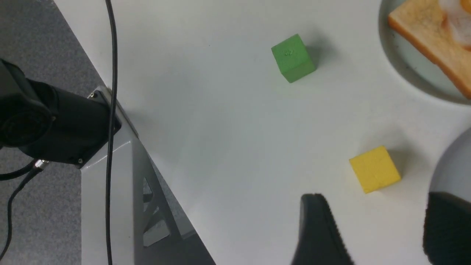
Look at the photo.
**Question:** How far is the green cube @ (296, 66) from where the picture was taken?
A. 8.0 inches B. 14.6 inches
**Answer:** B. 14.6 inches

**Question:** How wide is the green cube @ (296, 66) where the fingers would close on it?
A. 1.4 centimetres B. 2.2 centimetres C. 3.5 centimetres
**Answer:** C. 3.5 centimetres

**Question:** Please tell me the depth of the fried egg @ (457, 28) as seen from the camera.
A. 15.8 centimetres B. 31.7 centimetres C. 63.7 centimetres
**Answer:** B. 31.7 centimetres

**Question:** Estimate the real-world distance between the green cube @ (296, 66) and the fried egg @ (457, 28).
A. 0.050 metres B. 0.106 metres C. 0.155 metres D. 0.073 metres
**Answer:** C. 0.155 metres

